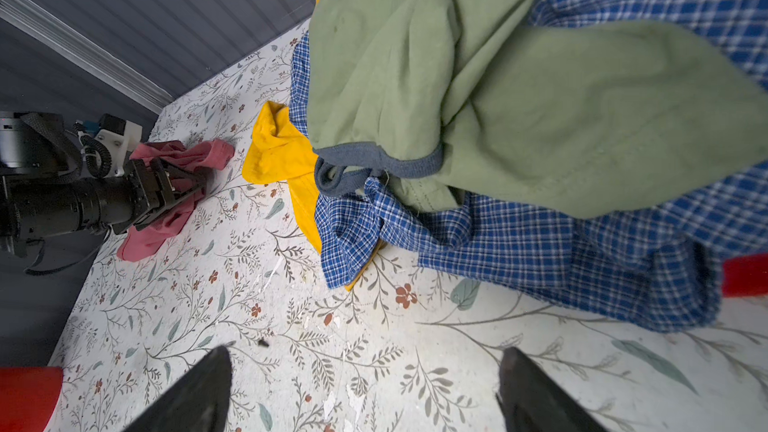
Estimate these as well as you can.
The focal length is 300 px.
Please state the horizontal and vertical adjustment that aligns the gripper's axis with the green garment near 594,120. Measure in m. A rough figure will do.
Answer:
right 0.09; up 0.06
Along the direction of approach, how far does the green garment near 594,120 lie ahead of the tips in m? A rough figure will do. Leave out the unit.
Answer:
0.06
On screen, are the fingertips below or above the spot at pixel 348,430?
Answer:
above
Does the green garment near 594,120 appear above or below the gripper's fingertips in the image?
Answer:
above
